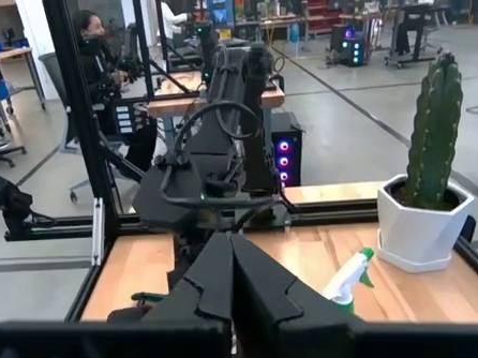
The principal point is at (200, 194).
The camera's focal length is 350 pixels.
> Locate the spray bottle in 3D relative to the camera. Output x, y, z in cm, where the axes are x right, y down, z forward.
(19.1, 10.5, 43.1)
> Provide the 3D position vector of the cactus in the camera's frame, axes x right, y down, z forward, in cm.
(36.3, -13.7, 51.8)
